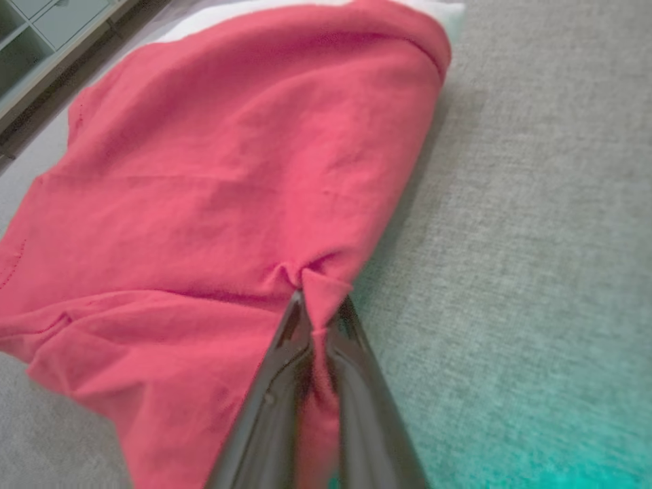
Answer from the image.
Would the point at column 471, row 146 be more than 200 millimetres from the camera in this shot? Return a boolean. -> false
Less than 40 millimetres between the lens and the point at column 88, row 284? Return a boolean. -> false
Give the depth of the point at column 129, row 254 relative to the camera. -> around 103 millimetres
